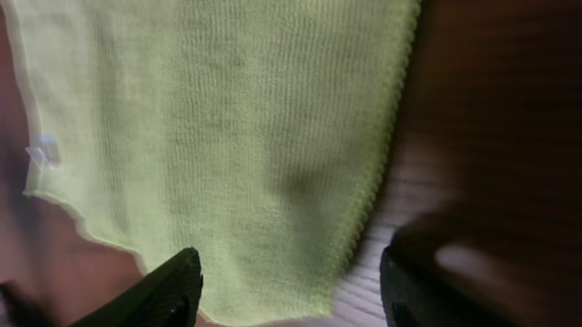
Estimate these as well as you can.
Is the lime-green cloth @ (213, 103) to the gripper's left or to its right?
left
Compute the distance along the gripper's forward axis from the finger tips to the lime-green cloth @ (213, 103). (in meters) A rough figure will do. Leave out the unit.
0.05
